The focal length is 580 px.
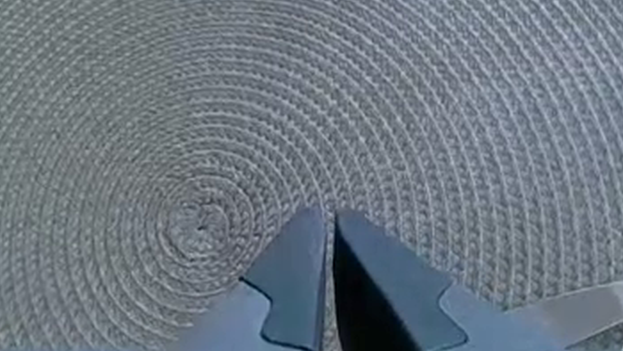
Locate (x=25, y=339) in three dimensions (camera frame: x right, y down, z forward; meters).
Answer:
(-0.104, 0.059, 0.208)

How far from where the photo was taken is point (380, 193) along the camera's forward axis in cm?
20.9

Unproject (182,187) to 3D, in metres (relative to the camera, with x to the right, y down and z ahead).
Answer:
(-0.049, 0.004, 0.216)

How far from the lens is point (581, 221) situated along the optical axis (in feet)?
0.663

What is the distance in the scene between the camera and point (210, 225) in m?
0.212

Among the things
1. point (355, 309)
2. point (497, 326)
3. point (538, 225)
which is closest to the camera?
point (497, 326)

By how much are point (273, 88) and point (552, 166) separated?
0.105 m

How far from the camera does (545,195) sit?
0.205 metres

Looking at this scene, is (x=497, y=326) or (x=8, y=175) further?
(x=8, y=175)

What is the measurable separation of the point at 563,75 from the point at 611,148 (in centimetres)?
3.1

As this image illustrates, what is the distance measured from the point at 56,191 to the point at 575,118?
0.195m

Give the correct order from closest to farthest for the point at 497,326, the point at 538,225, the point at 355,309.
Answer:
the point at 497,326, the point at 355,309, the point at 538,225

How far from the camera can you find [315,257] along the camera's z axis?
0.083 m

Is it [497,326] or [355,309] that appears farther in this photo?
[355,309]

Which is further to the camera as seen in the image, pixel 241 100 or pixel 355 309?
pixel 241 100

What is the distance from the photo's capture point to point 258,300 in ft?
0.228

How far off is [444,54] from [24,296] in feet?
0.595

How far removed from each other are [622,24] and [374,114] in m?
0.098

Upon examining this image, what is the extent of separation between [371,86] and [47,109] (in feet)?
0.428

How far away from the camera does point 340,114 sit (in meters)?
0.217

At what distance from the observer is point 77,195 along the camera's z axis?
219 mm

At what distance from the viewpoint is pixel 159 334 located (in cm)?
20.4

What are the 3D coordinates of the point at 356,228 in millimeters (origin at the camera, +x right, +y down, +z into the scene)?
(7, 9, 96)
